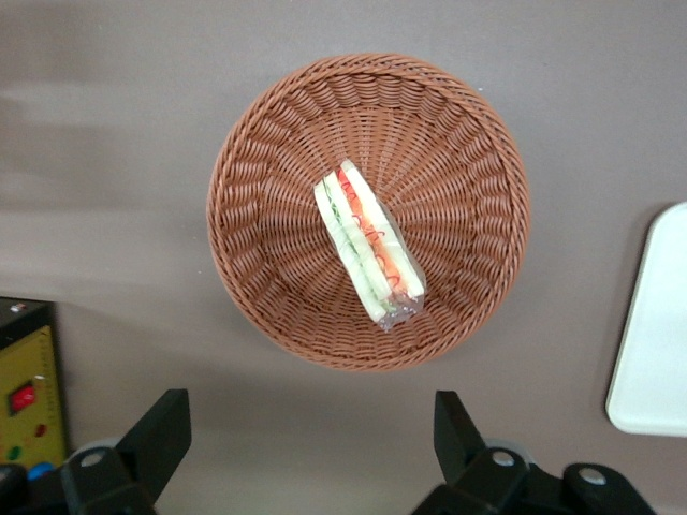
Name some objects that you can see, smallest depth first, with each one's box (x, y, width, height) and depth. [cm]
1. wrapped sandwich: [315, 160, 110, 170], 32.6 cm
2. brown wicker basket: [207, 54, 322, 316], 40.1 cm
3. yellow black control box: [0, 297, 68, 182], 45.1 cm
4. white plastic tray: [606, 203, 81, 234], 47.0 cm

